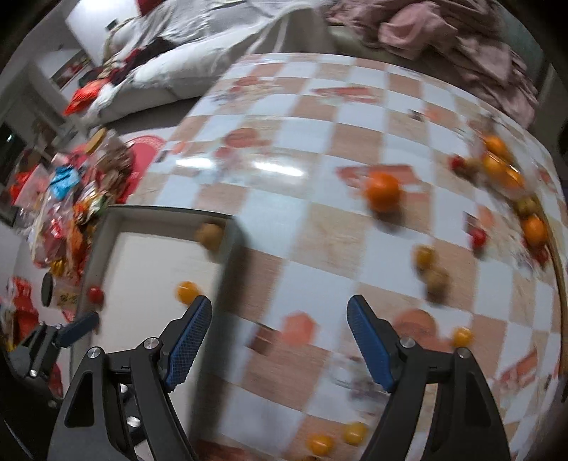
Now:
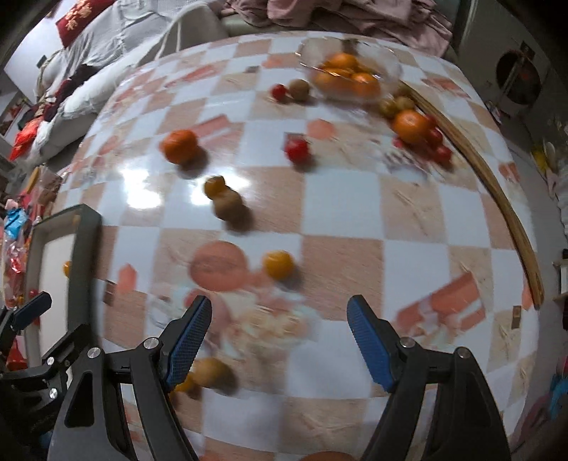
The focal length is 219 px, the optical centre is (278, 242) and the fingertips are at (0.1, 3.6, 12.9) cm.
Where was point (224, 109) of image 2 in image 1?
[408, 159]
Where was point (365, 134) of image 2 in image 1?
[507, 228]
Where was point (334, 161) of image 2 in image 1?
[493, 251]
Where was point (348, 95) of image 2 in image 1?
[501, 187]
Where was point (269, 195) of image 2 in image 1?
[457, 274]
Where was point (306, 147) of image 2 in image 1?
[485, 238]
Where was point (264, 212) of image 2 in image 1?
[453, 289]
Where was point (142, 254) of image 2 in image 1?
[326, 305]
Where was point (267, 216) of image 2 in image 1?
[455, 294]
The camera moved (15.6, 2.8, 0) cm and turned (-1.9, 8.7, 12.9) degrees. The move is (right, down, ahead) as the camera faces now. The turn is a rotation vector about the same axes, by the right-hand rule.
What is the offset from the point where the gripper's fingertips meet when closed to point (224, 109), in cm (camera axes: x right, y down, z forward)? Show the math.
Same point in image 1: (408, 159)
Lens distortion: too large to triangulate
Depth by eye ≈ 22.3 cm
Right of the camera ≈ -6.5 cm
Down from the camera ≈ -16.0 cm
From the fingertips = (right, down, depth) - fingertips = (-6.5, -16.0, 22.3) - (0.1, 3.6, 12.9) = (-6.6, -19.6, 9.4) cm
Would closing now pinch that exact spot? no
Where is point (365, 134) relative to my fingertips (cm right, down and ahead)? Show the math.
Same point in image 1: (507, 228)
Lens distortion: too large to triangulate
Depth by eye ≈ 19.0 cm
Right of the camera ≈ 8.8 cm
Down from the camera ≈ -11.0 cm
From the fingertips = (right, down, depth) - fingertips = (8.8, -11.0, 19.0) - (0.1, 3.6, 12.9) = (8.7, -14.6, 6.1) cm
Would closing now pinch that exact spot? no
